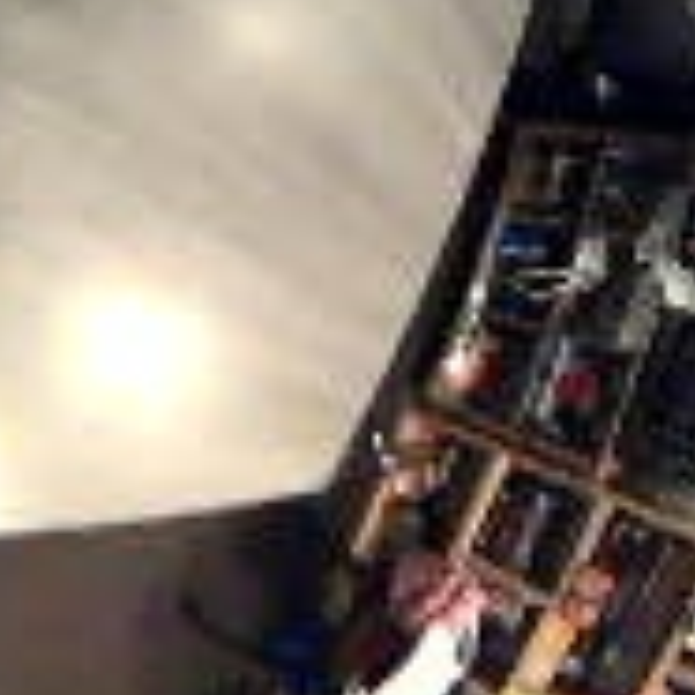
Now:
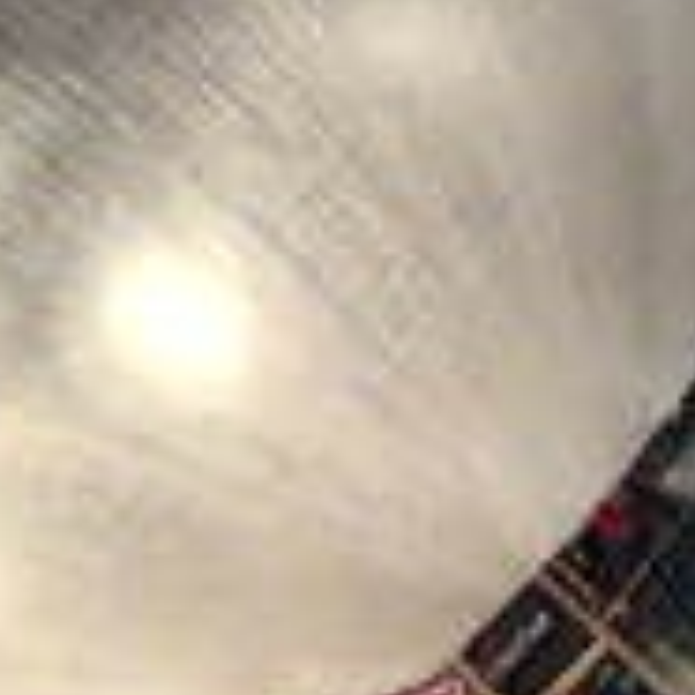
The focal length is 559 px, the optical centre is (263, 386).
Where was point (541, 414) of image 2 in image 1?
[244, 221]
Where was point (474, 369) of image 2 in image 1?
[150, 193]
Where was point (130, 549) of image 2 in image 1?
out of view
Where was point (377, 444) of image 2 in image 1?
[102, 243]
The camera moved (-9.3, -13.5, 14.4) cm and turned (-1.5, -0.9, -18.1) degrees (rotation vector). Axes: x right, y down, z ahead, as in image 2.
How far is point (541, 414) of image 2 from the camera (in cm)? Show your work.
Match in image 1: (244, 221)
Lens distortion: too large to triangulate
Estimated depth ≈ 23.4 cm
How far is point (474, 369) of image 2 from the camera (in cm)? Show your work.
Match in image 1: (150, 193)
Lens distortion: too large to triangulate
Estimated depth ≈ 18.0 cm
